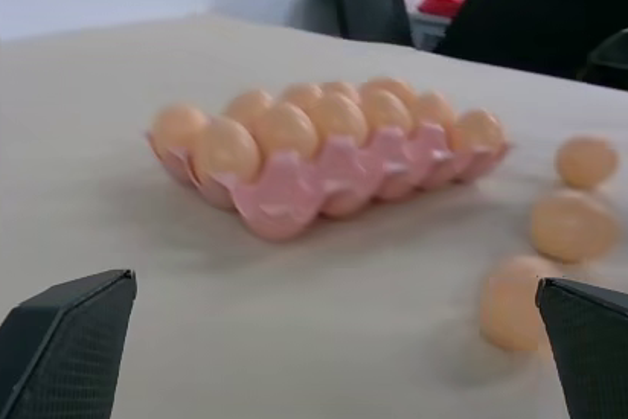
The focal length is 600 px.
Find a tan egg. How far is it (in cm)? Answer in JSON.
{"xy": [573, 229], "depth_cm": 30.7}
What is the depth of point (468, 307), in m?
0.27
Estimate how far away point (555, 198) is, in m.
0.32
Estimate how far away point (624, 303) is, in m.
0.08
